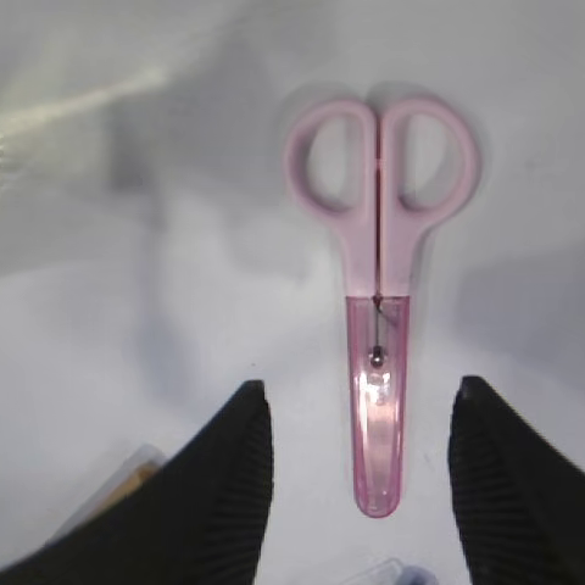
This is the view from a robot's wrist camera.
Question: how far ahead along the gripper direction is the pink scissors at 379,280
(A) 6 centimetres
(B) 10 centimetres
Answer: (A) 6 centimetres

